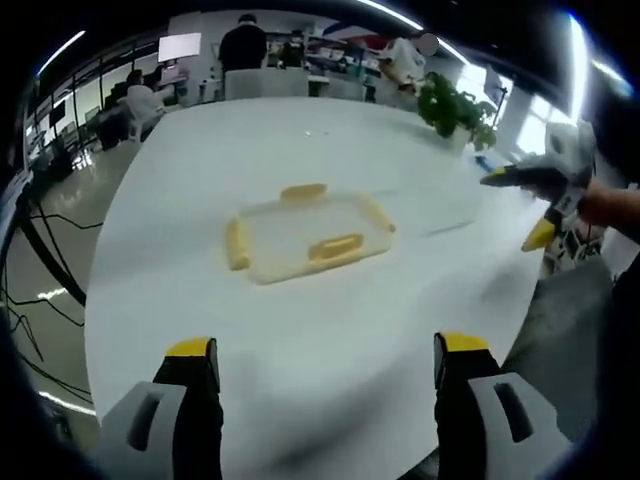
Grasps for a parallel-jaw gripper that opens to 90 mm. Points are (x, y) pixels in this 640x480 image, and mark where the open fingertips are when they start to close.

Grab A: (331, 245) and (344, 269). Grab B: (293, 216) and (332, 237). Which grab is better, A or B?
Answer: A

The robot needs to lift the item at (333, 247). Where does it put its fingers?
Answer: [[293, 261], [372, 256]]

